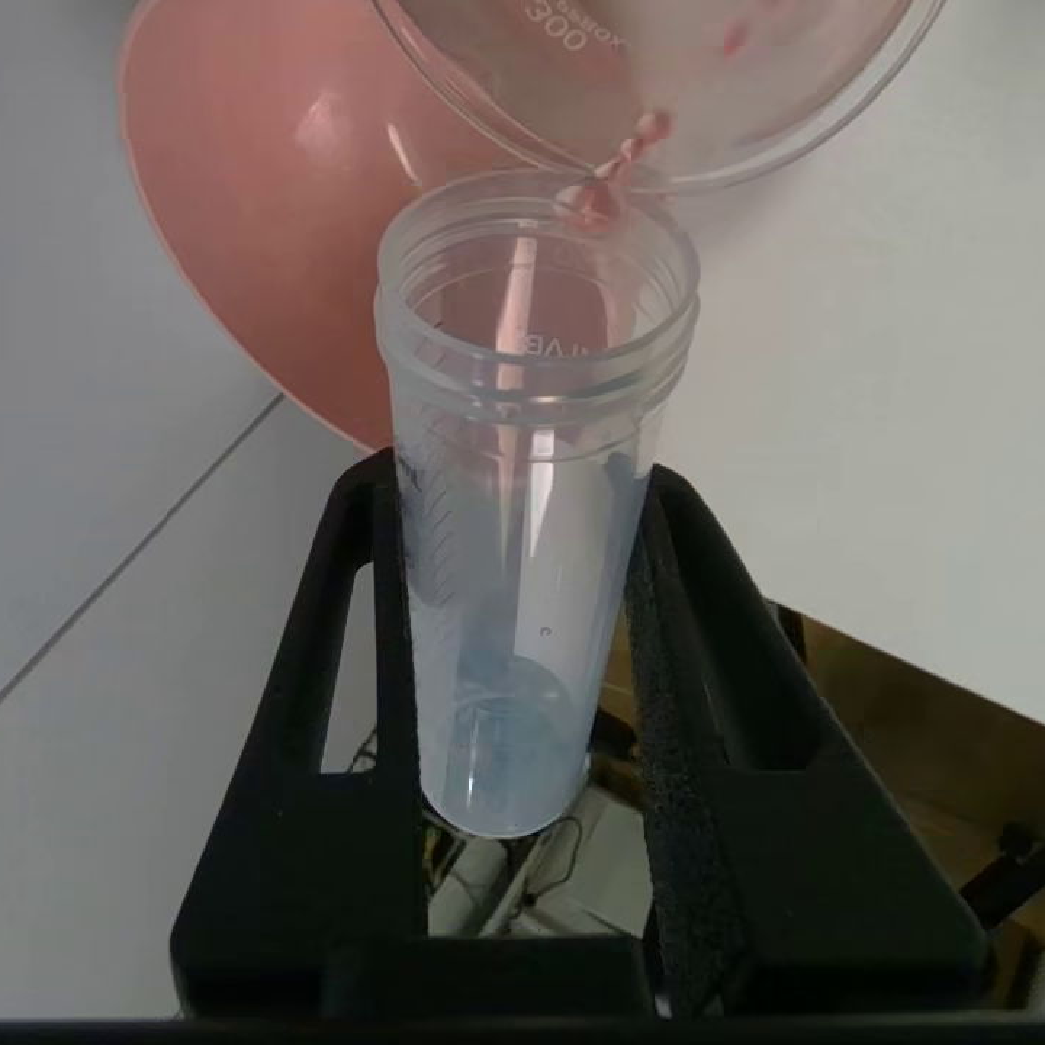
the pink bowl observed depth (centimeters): 27.4
